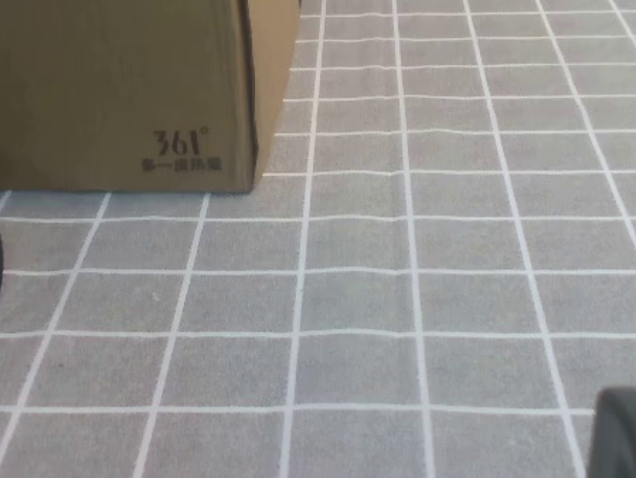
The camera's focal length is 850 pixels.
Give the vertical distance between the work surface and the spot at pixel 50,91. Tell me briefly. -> Its height is 57 millimeters.
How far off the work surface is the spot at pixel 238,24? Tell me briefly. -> Its height is 85 millimeters.
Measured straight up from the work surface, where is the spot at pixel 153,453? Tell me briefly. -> It's 0 millimeters up.
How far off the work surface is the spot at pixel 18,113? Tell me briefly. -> It's 46 millimeters up.
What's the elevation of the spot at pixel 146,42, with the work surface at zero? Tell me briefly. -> It's 80 millimeters up.
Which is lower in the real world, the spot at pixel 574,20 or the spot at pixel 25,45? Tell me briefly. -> It's the spot at pixel 574,20.
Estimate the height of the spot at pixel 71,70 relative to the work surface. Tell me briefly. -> Its height is 67 millimeters.
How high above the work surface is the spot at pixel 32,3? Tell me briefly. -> Its height is 96 millimeters.
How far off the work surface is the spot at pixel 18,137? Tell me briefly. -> Its height is 33 millimeters.
